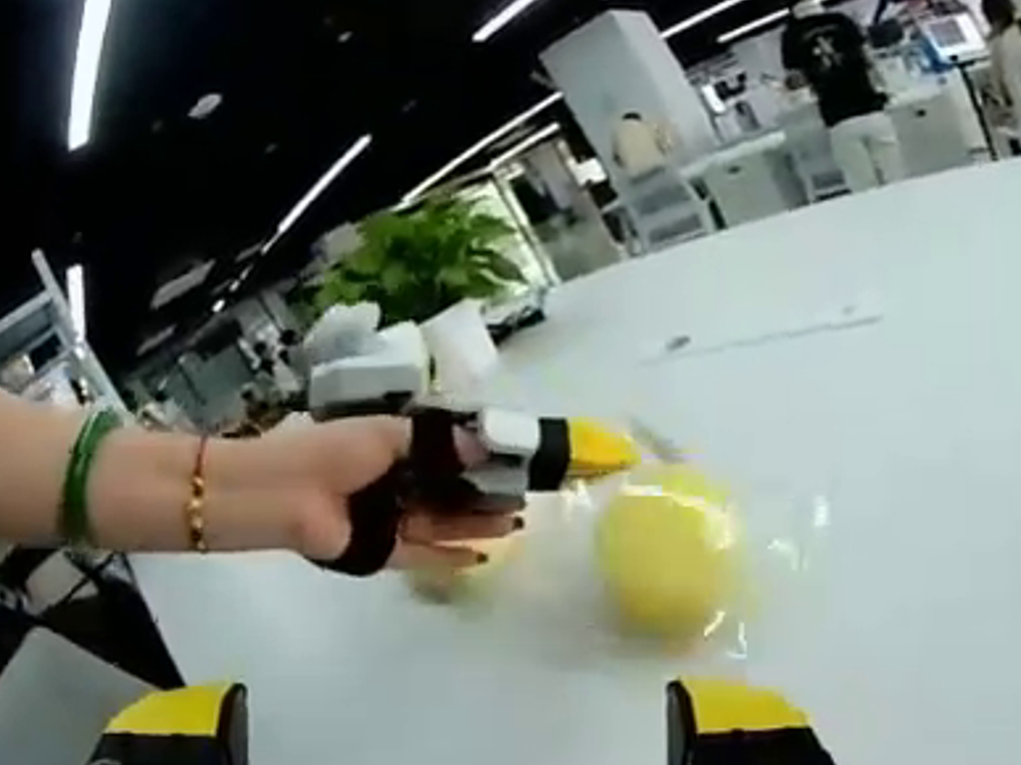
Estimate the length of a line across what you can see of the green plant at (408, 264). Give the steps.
True span ≈ 35.6 cm
Edges: (317, 290), (511, 236)
Span in pixels = √((511 − 317)² + (290 − 236)²) = 201 px
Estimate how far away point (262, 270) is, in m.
5.707
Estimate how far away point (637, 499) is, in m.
0.268
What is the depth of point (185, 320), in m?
5.570
